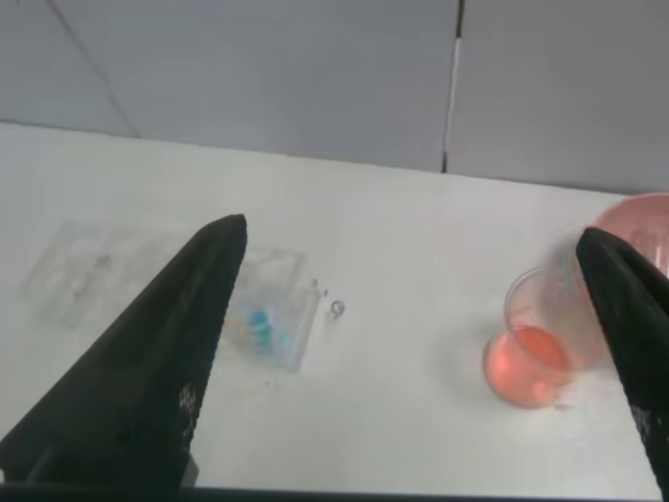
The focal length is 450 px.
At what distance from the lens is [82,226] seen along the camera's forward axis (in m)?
0.542

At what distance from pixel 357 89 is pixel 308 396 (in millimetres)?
296

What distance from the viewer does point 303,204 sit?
0.516 meters

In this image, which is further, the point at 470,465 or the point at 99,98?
the point at 99,98

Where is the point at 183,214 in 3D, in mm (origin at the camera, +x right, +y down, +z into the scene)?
(-171, -42, 532)

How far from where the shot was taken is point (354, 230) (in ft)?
1.598

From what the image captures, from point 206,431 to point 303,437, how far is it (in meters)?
0.083

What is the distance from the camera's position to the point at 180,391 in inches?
3.59

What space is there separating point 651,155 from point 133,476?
0.504 m

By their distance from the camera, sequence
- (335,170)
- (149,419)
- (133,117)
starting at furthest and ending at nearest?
(133,117), (335,170), (149,419)

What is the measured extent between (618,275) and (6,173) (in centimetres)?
71.0

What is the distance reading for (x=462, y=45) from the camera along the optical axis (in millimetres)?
382

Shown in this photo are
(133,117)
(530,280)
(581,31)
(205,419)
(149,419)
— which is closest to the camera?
(149,419)

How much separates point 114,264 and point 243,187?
6.31 inches

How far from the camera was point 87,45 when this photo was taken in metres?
0.499

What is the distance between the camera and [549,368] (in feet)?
1.215

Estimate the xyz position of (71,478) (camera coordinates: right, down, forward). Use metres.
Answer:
(-0.038, 0.033, 0.068)

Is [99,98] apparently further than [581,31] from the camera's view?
Yes

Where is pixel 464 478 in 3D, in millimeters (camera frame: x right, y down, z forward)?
(102, 178, 342)

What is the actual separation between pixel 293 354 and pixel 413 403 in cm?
11.7

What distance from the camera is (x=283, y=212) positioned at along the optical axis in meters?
0.514

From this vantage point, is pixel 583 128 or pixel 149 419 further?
pixel 583 128

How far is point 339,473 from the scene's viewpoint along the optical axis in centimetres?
35.9
